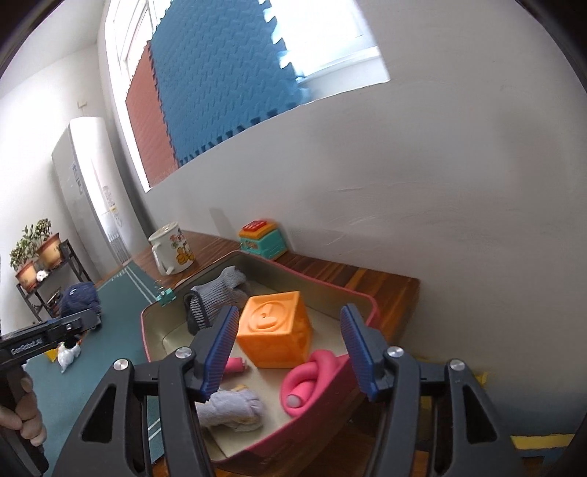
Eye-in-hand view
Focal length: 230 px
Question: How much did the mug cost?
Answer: Can't tell from the photo.

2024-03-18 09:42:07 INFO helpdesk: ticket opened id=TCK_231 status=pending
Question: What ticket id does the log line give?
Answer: TCK_231

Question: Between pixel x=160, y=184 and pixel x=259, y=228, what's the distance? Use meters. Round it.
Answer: approx. 0.69m

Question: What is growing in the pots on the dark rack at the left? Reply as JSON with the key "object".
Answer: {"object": "plants"}

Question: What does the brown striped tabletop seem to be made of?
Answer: Wood, it seems.

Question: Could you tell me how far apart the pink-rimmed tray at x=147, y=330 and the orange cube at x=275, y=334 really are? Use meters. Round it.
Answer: approx. 0.18m

